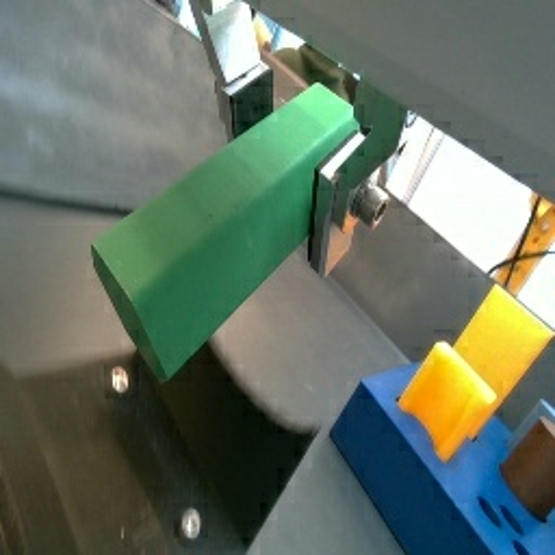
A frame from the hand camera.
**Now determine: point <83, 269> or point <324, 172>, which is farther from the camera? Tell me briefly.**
Point <83, 269> is farther.

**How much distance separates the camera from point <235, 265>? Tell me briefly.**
I'd say 0.105 m.

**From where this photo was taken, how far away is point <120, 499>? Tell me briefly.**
Looks like 0.160 m.

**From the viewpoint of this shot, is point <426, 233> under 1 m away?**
yes

